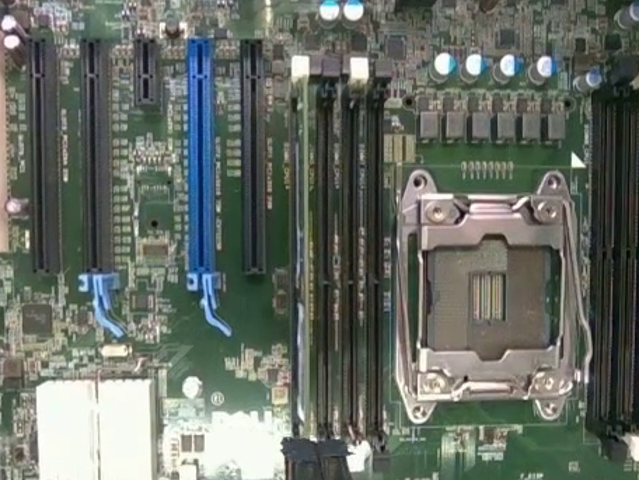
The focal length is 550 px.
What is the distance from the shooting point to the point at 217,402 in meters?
0.219

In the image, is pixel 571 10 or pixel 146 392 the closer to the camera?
pixel 146 392

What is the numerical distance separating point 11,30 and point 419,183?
0.167 meters

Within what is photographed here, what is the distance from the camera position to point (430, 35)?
23.2cm

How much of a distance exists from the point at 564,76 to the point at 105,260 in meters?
0.200

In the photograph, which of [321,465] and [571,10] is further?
[571,10]

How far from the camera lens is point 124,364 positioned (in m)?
0.216

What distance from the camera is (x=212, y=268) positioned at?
0.215 m

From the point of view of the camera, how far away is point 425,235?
0.724 ft

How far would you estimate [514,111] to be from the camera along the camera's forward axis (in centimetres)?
23.4

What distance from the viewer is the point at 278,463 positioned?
22.0 cm

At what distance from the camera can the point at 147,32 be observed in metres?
0.222

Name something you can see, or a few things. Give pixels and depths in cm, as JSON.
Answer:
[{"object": "motherboard", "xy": [168, 362], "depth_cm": 21.7}, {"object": "ram", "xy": [303, 249], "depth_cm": 22.2}]

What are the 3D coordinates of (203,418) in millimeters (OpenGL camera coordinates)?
(-47, -73, -218)

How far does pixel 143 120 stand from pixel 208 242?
0.182ft

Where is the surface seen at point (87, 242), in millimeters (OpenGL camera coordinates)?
(-89, -1, -208)

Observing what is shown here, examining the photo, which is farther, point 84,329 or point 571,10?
point 571,10

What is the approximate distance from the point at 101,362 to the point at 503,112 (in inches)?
7.53
